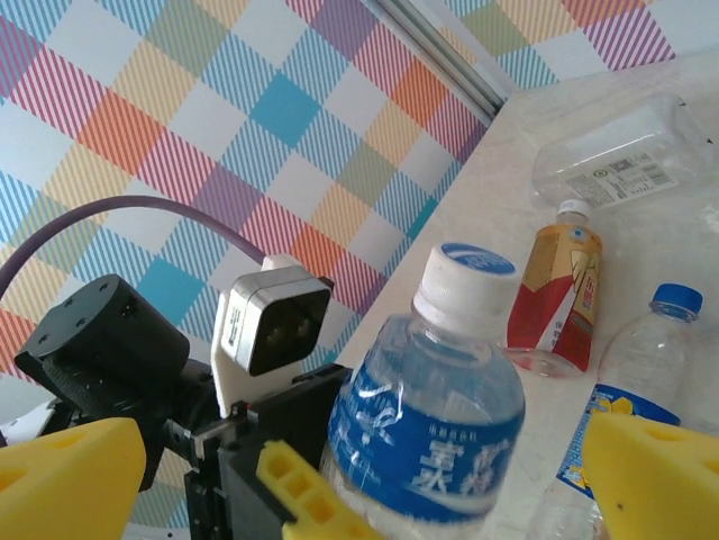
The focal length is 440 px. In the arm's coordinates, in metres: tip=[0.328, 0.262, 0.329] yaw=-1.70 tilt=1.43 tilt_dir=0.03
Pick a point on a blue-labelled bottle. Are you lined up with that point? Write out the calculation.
Blue-labelled bottle: pixel (425, 421)
Spot straight below the gripper: below the image
Error right in the image ≈ -0.011 m
Error up in the image ≈ 0.025 m
Image right, in the arm's axes = (cos(yaw), sin(yaw)) = (cos(-1.70), sin(-1.70)) = (-0.129, -0.992)
Image up, in the arm's axes = (-sin(yaw), cos(yaw)) = (0.992, -0.129)
Move = error right × image right + error up × image up = -0.011 × (-0.129, -0.992) + 0.025 × (0.992, -0.129) = (0.026, 0.008) m
New position = tip + move = (0.328, 0.262) + (0.026, 0.008) = (0.354, 0.270) m
Length of the move = √(0.026² + 0.008²) = 0.027 m
Lined up (within 0.02 m)? 0.027 ≥ 0.02, so no
